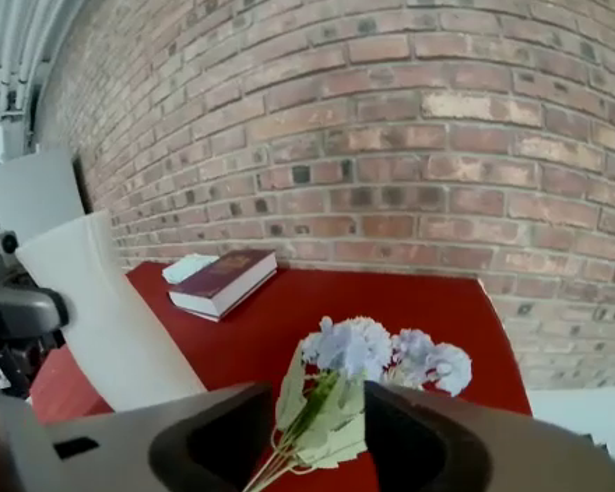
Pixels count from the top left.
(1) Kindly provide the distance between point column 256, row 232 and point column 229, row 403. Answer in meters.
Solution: 0.523 m
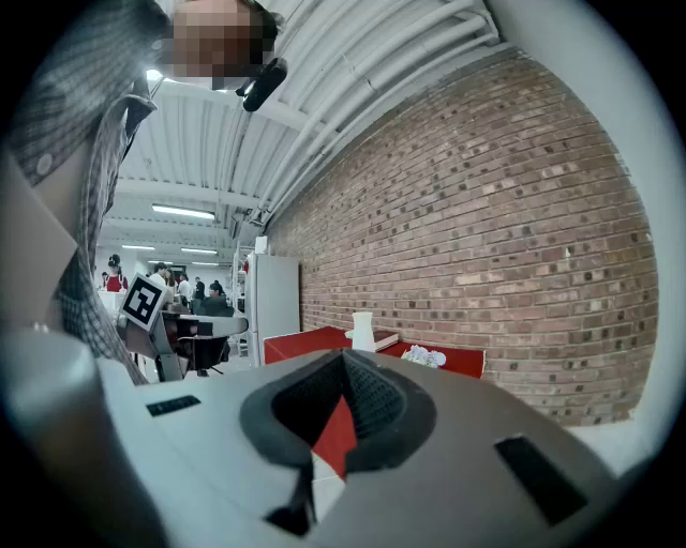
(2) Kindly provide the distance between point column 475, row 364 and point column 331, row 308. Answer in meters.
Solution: 1.159 m
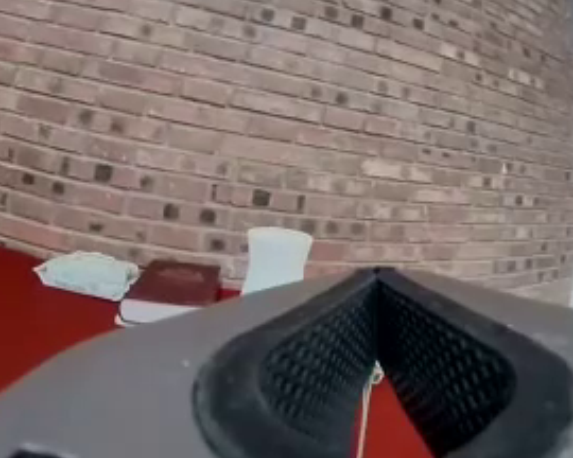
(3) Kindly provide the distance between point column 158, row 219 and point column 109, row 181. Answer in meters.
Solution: 0.143 m
